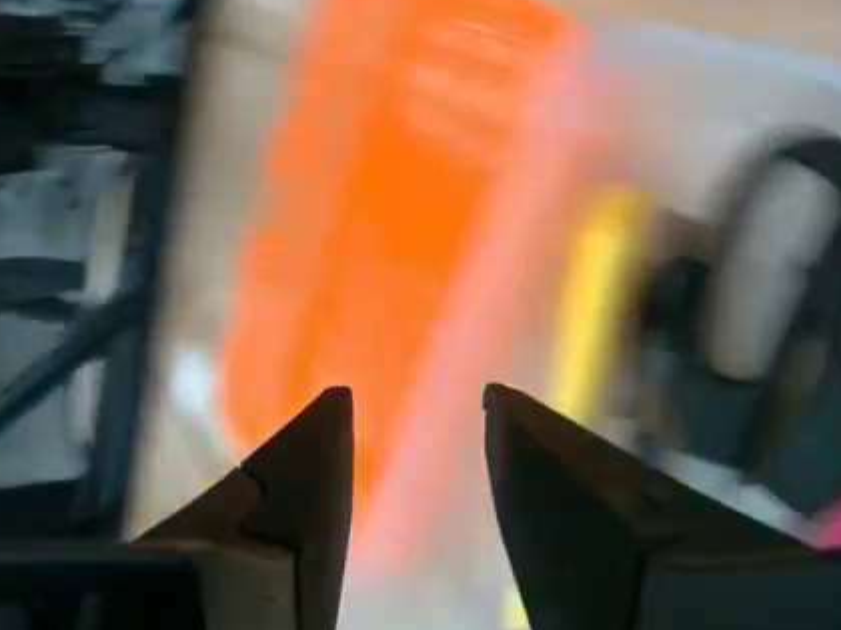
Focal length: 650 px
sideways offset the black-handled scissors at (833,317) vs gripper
8.7 cm to the right, more or less.
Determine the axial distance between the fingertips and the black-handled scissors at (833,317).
2.5 cm or so.
